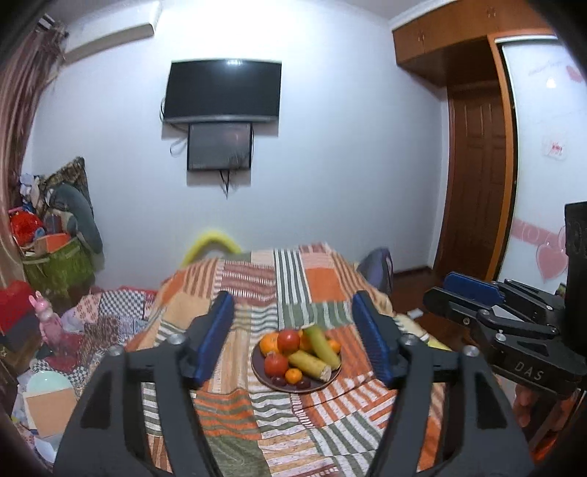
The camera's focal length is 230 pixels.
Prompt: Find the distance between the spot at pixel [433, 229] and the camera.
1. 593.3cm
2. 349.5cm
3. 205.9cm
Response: 3. 205.9cm

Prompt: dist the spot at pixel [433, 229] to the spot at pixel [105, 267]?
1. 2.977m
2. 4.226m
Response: 1. 2.977m

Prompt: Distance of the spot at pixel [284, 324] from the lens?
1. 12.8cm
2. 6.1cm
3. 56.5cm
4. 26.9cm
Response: 3. 56.5cm

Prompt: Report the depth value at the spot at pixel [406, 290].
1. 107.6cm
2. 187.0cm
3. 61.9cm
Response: 2. 187.0cm

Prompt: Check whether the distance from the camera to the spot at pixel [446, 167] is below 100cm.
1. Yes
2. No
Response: 2. No

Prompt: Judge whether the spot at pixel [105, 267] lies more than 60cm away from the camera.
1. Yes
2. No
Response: 1. Yes

